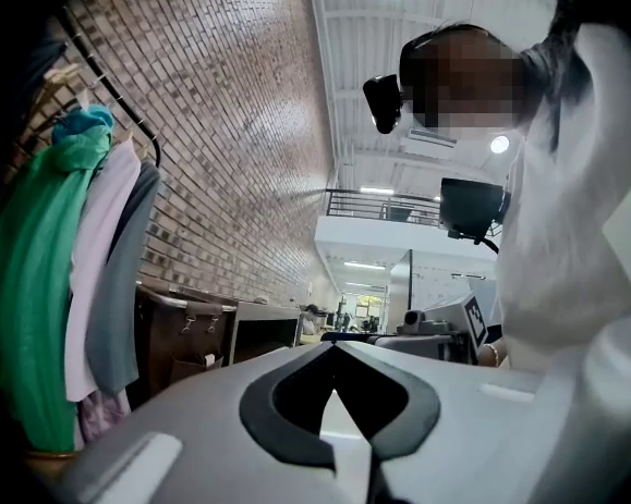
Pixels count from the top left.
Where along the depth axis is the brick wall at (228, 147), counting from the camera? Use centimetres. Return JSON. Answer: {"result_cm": 97.7}
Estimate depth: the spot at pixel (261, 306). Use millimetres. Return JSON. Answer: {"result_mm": 772}
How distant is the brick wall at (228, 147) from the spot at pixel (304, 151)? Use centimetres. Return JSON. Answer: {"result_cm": 163.1}
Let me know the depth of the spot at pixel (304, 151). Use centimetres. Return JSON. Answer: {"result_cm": 232.5}
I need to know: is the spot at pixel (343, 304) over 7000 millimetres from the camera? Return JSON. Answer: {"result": false}
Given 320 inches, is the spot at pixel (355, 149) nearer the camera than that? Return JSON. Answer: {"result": true}
